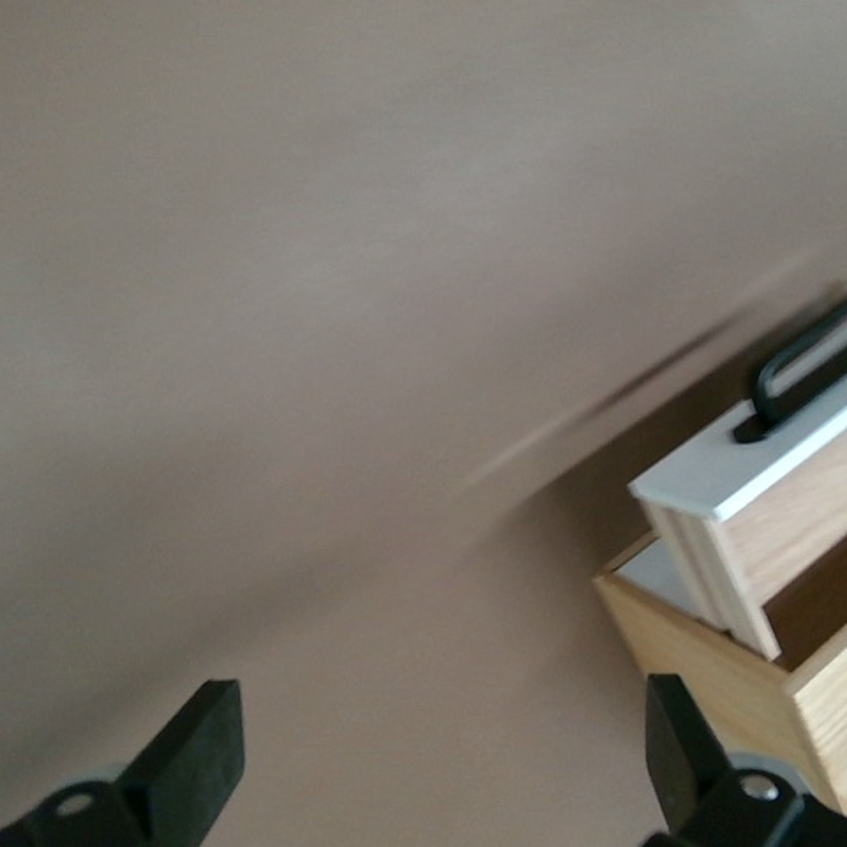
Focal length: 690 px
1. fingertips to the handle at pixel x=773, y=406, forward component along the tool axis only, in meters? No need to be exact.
0.22 meters
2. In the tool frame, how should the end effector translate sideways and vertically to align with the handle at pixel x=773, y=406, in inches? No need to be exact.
Right by 7 inches, up by 2 inches
